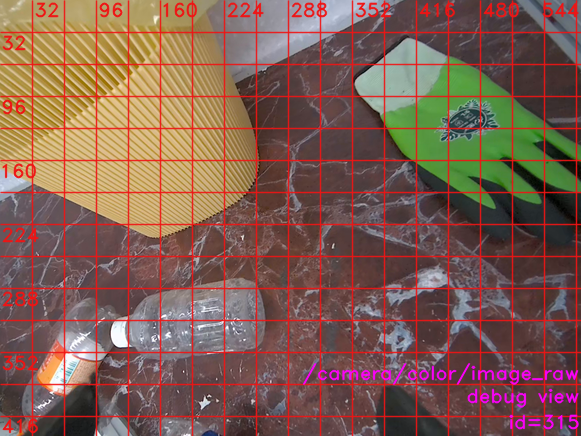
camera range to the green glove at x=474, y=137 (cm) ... 30.5
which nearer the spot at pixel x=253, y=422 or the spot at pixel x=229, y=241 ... spot at pixel x=253, y=422
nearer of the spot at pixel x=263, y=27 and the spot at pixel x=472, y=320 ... spot at pixel x=472, y=320
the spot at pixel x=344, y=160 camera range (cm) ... 35.4
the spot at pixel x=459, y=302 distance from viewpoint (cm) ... 27.4
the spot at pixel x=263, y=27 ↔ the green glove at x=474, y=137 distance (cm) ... 31.4
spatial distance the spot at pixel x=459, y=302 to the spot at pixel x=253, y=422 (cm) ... 20.1
